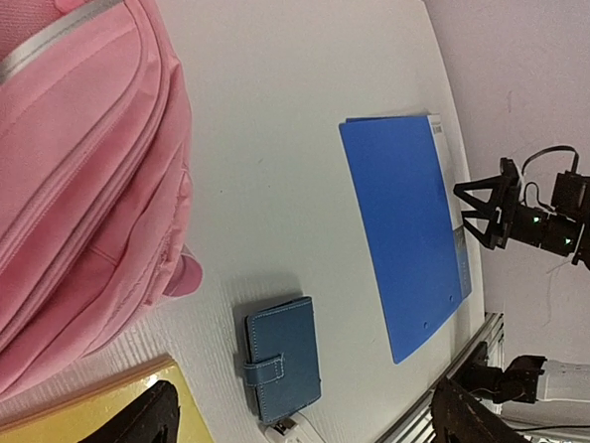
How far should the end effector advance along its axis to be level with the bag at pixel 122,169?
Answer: Around 9.4cm.
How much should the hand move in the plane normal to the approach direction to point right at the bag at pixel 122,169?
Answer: 10.0cm to the left, 4.7cm up.
